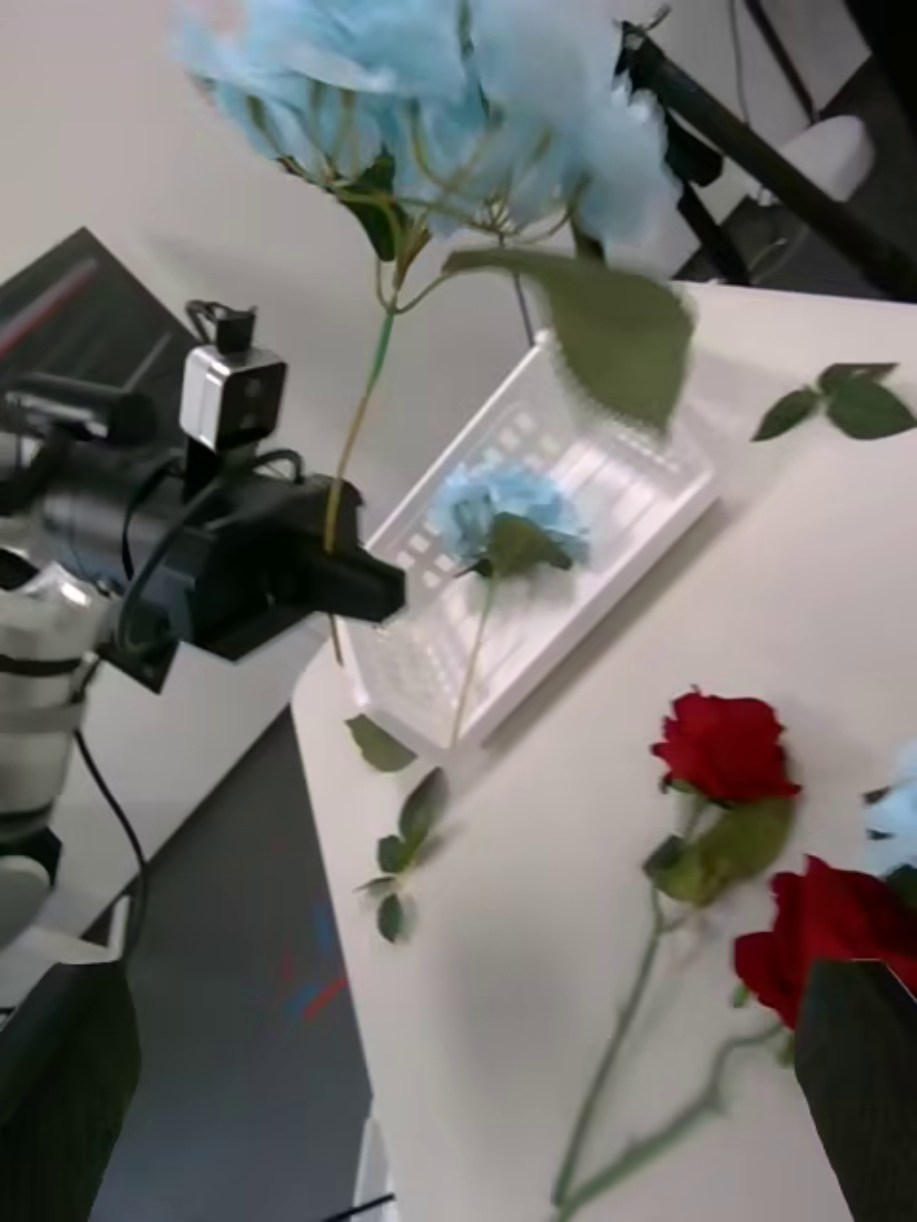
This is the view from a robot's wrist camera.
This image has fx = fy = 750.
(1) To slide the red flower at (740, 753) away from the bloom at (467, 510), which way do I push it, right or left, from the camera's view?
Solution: Right
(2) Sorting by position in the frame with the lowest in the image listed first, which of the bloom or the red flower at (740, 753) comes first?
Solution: The red flower
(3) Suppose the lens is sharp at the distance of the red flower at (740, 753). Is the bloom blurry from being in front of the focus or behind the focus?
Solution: Behind the focus
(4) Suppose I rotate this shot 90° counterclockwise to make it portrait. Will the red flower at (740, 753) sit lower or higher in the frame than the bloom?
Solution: Higher
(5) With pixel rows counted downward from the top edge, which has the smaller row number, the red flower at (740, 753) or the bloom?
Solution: The bloom
